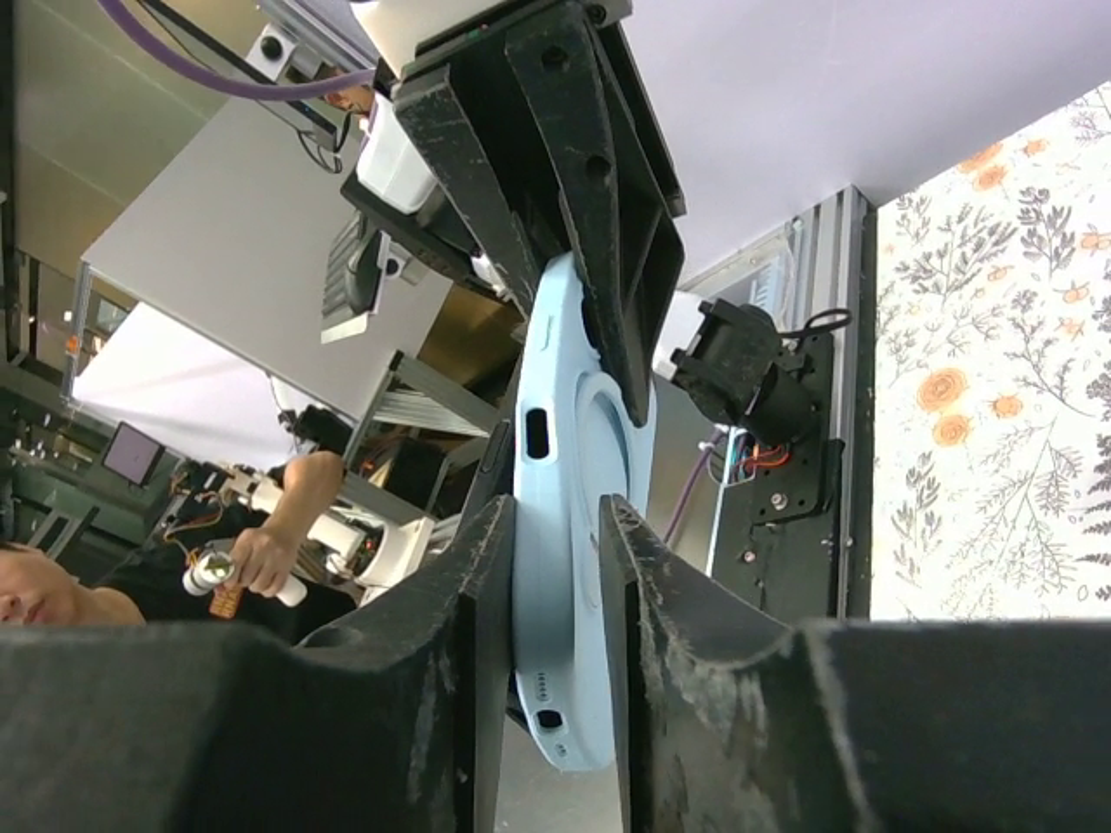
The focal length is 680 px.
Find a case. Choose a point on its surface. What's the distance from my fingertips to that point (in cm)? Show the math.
Where the fingertips would meet: pixel (554, 512), depth ≈ 14.9 cm
Case: pixel (573, 452), depth ≈ 18.0 cm
Forward = object depth - fingertip depth = 18.0 - 14.9 = 3.1 cm
Right of the fingertips ≈ 0.5 cm
Down from the fingertips ≈ -1.2 cm
Straight-line distance = √(forward² + right² + down²) = √(3.1² + 0.5² + (-1.2)²) = 3.4 cm
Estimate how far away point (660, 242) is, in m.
0.248
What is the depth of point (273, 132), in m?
2.353
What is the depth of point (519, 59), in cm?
18.9
